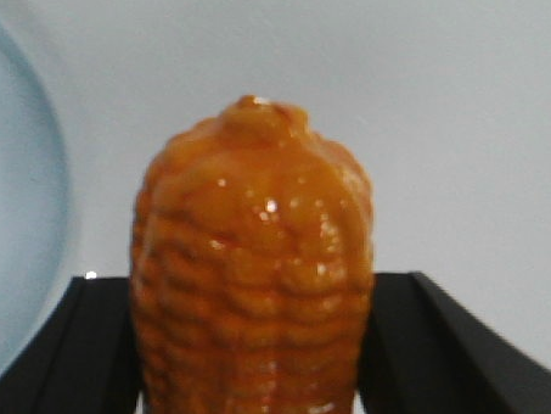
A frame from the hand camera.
Question: how far is pixel 513,84 from pixel 198,107 in real life
A. 13 cm B. 7 cm
Answer: A

Question: distance pixel 204,5 and pixel 281,356
A. 18 cm B. 9 cm
Answer: A

Question: Tell me the distance from the viewpoint to pixel 198,107.
A. 24 cm B. 13 cm C. 7 cm D. 43 cm
Answer: A

Question: I need the depth offset of pixel 513,84 relative to pixel 324,337, please.
A. 24 cm B. 16 cm
Answer: B

Question: Could you tell me how far apart pixel 324,337 and pixel 157,402 really are (centimetres)? No need to be exact.
Answer: 3 cm.

Question: How far is pixel 204,5 from where the picture was taken?
A. 23 cm B. 45 cm
Answer: A

